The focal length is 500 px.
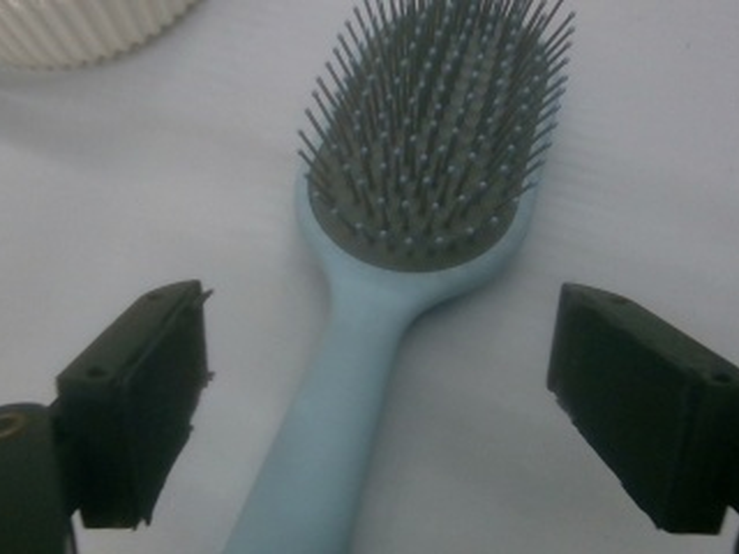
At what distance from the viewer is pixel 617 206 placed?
16.4 cm

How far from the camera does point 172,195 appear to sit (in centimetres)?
16.9

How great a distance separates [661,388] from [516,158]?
0.249 feet

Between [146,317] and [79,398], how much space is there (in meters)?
0.019

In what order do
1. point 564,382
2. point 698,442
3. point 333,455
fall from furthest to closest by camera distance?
point 333,455, point 564,382, point 698,442

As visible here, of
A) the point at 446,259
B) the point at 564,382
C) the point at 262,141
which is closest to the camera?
the point at 564,382

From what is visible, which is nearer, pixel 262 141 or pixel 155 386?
pixel 155 386

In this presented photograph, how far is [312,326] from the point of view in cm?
15.1

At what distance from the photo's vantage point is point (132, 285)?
15.7 centimetres

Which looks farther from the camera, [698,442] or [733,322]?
[733,322]

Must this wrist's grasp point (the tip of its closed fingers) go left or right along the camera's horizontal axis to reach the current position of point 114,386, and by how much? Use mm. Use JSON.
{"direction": "left", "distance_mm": 32}

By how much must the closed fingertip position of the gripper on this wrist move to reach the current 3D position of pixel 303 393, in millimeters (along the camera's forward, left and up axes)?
(12, 17, -23)

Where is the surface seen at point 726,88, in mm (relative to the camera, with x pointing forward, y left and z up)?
(180, -122, 65)

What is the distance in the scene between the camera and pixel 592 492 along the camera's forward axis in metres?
0.133

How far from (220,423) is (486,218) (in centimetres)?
9.3

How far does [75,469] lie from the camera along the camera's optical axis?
0.062 metres

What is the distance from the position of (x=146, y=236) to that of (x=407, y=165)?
93 mm

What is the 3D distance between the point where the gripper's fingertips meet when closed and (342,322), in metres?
0.022

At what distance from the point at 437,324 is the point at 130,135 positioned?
130mm

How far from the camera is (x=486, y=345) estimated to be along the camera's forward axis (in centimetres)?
14.8

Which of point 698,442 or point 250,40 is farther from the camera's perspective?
point 250,40

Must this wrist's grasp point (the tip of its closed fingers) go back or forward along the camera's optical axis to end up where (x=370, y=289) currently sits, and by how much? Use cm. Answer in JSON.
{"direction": "forward", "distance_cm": 2.3}

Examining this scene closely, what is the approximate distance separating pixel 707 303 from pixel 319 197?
4.57 inches

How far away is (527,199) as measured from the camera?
0.150 meters

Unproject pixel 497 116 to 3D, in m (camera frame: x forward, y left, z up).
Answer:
(0.131, -0.032, 0.041)

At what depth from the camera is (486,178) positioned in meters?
0.128

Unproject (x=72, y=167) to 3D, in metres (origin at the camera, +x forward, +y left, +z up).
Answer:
(0.174, 0.108, 0.040)
